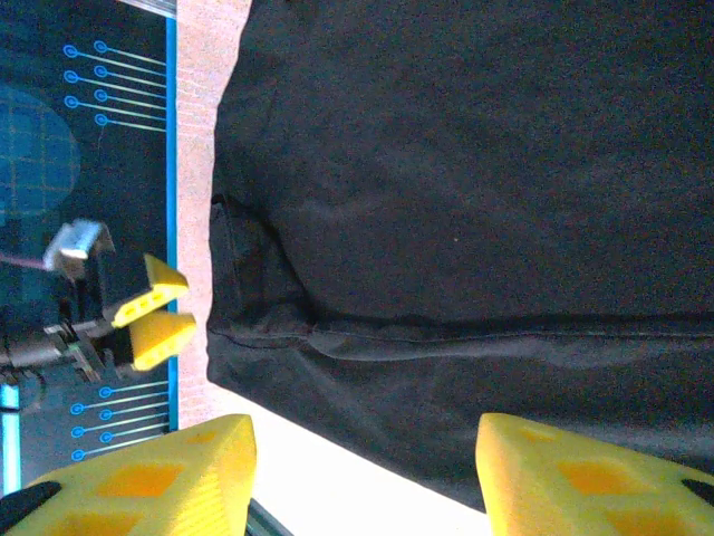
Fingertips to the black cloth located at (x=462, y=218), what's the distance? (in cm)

19.7

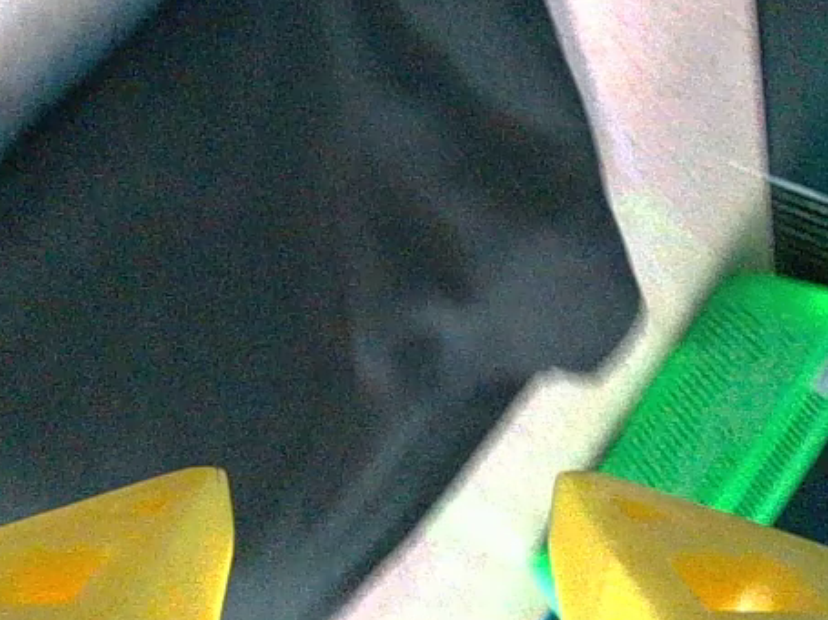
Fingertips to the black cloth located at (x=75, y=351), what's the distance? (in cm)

11.4

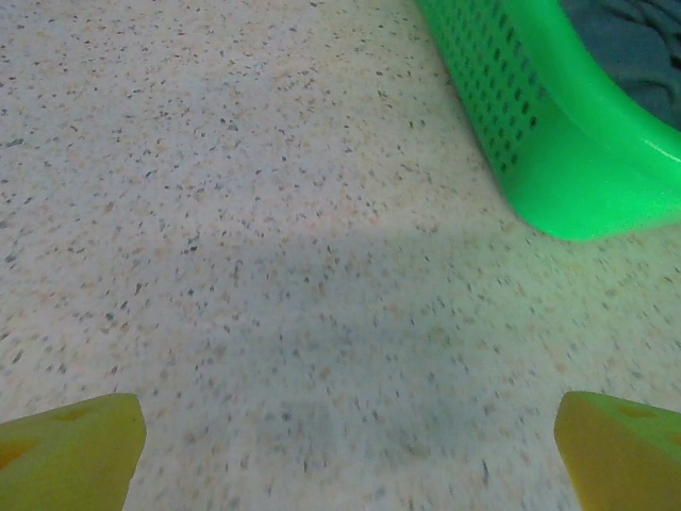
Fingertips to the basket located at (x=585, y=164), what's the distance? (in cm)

12.4

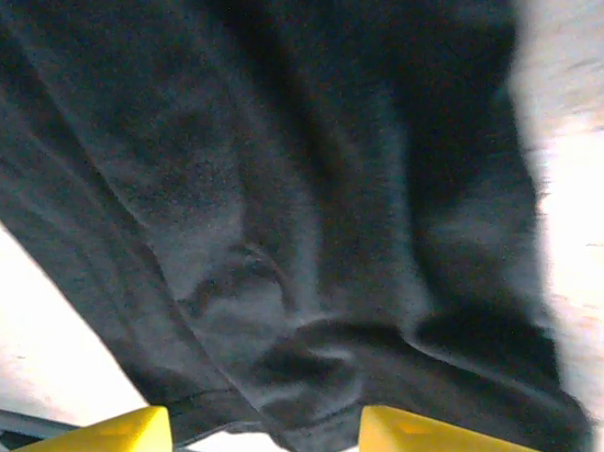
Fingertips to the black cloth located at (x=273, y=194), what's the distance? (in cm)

7.4

